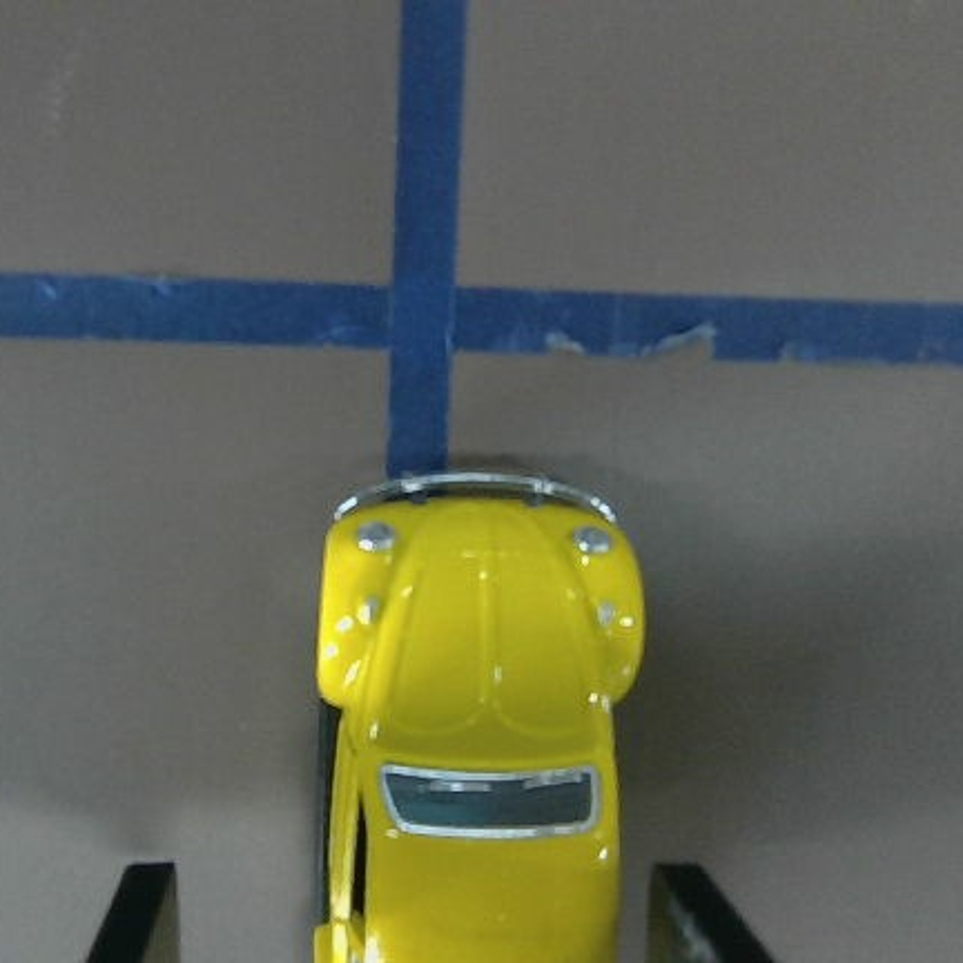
How big is the gap between the gripper tips and the yellow beetle car at (487, 736)? Roughly is fine.
Answer: About 36 millimetres.
